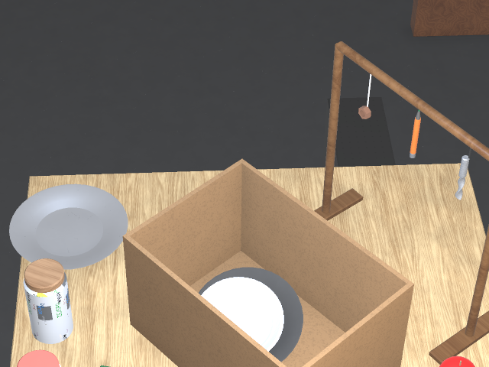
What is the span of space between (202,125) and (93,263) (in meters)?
1.710

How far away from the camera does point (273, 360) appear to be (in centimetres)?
174.0

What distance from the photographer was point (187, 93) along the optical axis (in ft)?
12.850

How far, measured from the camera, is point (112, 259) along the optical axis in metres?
2.170

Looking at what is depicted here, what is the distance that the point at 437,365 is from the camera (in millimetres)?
2009

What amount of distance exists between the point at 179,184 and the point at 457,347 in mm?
619

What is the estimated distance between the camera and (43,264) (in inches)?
77.29

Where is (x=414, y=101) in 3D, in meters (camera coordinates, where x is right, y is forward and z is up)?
(0.262, 1.871, 0.127)

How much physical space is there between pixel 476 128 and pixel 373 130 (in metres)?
0.566

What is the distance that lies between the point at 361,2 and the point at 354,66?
36.2 centimetres

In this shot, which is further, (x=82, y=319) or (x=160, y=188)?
(x=160, y=188)

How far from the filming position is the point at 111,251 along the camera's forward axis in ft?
7.076

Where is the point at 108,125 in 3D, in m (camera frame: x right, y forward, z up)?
(-0.428, 3.802, 0.181)

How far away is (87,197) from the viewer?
7.423 ft

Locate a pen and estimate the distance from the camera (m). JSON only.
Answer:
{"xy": [415, 135], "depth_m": 1.913}

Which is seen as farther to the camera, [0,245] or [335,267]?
[0,245]

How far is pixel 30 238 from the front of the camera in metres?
2.192

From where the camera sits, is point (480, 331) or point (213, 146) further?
point (213, 146)
